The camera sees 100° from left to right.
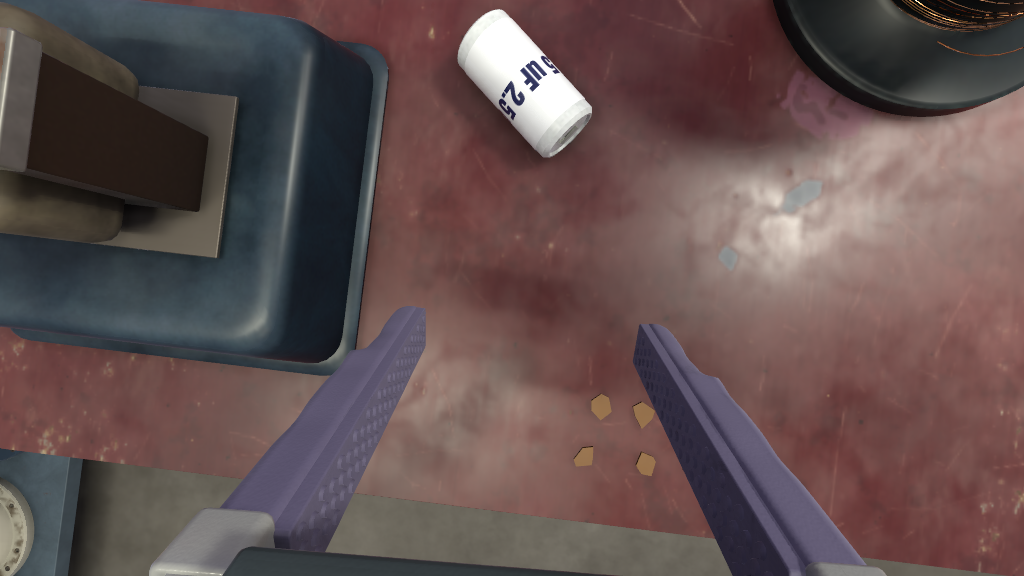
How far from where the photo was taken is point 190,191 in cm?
17.3

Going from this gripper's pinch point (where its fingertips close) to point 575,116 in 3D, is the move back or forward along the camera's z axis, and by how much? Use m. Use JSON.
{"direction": "forward", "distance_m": 0.032}

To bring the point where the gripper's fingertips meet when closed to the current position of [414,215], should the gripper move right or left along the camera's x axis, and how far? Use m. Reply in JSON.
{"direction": "left", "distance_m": 0.060}

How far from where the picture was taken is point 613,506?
22.8 centimetres

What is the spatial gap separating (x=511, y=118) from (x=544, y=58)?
3.1cm

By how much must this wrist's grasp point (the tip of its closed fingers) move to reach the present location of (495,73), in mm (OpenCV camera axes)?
(-15, -119, 35)

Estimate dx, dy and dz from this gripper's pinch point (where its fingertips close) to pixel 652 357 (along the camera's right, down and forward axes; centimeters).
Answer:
(4.0, 0.5, -2.2)

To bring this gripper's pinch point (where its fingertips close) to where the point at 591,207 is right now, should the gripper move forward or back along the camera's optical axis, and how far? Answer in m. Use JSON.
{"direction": "forward", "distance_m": 0.063}

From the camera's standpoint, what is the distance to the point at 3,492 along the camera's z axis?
86.3 cm

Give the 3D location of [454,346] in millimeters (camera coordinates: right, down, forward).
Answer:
(-31, 31, 231)

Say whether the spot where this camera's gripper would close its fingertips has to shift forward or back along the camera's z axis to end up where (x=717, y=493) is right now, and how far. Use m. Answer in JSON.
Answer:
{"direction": "back", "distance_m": 0.073}

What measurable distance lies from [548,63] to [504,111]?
30 mm

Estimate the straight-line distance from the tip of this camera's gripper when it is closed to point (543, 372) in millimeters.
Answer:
69

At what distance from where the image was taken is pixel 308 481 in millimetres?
81

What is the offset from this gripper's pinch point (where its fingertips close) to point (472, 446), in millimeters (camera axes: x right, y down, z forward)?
(-28, 66, 62)

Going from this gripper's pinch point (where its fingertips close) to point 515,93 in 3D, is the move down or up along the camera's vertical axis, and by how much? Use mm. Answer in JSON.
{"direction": "up", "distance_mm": 109}

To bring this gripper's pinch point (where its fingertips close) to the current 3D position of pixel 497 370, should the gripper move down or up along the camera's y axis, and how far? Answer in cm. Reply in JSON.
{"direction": "down", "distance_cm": 2.6}

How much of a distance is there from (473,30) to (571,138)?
6.9cm

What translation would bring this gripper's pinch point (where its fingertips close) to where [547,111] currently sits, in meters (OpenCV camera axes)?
(0.009, -0.100, 0.032)

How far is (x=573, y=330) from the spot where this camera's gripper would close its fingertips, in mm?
68
